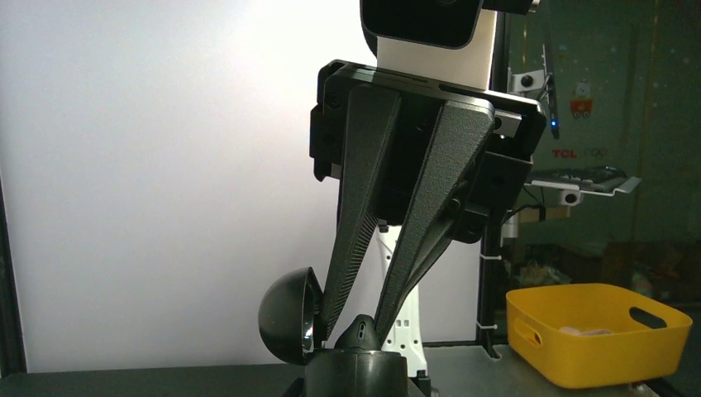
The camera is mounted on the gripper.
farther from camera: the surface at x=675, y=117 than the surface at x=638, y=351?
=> yep
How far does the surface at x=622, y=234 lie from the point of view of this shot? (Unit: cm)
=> 279.8
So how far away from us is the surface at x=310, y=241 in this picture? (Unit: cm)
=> 77.0
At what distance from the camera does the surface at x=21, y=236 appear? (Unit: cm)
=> 72.3
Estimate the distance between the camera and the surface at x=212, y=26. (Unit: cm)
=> 69.6
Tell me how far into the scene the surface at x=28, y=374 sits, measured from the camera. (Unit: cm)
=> 72.1
